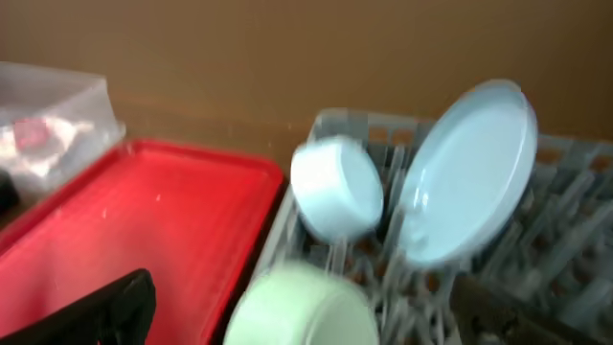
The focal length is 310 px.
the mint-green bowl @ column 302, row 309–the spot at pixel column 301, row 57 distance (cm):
46.0
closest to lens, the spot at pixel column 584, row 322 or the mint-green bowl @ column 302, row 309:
mint-green bowl @ column 302, row 309
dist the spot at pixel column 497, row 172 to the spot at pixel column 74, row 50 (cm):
79.5
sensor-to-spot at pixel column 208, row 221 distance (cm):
40.8
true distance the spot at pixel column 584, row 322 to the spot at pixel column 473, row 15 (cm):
40.1
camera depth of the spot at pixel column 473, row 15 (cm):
44.9
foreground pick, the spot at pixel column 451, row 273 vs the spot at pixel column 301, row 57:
spot at pixel column 451, row 273
